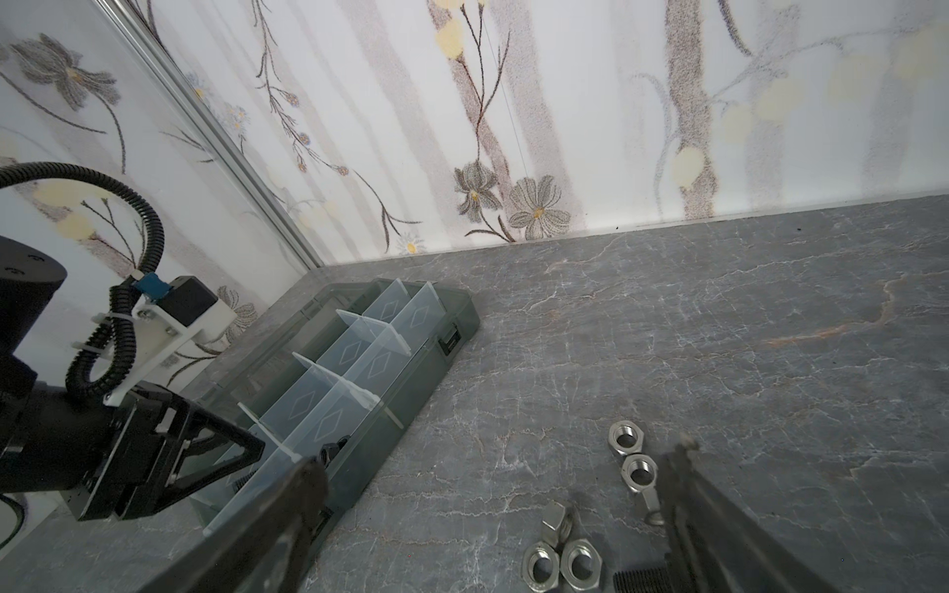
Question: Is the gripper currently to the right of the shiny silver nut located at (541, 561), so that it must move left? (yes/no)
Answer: No

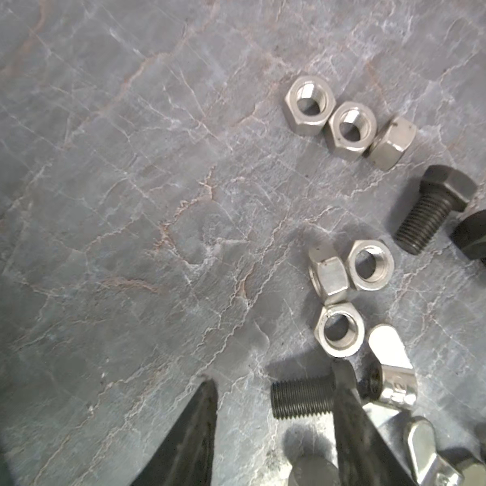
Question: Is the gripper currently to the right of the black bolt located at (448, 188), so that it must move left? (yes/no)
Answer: No

